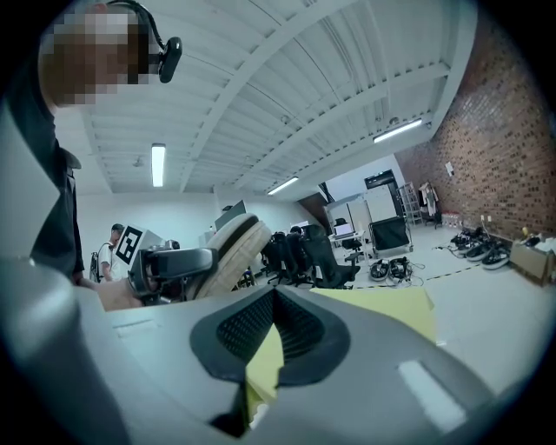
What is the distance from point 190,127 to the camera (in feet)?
4.874

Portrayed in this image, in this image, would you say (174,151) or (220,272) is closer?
(220,272)

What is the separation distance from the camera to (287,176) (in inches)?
166.49

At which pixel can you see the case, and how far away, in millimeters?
[233, 247], 151 millimeters

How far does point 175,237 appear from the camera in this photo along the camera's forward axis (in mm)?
2536

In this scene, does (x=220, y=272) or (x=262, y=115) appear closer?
(x=220, y=272)

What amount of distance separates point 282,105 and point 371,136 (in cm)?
252.4

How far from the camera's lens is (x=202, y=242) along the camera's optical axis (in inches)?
104.26

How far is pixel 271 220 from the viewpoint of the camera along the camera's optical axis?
4.562 m

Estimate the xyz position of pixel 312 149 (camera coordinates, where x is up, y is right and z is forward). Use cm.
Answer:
(175.2, 84.6, 293.6)

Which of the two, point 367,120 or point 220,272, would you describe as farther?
point 367,120

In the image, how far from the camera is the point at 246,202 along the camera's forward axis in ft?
13.354

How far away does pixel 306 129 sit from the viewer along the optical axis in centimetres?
209.9

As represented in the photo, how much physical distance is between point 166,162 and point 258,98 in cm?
207.0

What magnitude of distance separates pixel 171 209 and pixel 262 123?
2.771m

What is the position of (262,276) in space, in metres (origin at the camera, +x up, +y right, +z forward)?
(-1.612, -0.431, 3.514)

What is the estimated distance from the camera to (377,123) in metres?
2.104

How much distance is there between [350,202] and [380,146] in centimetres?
215.8
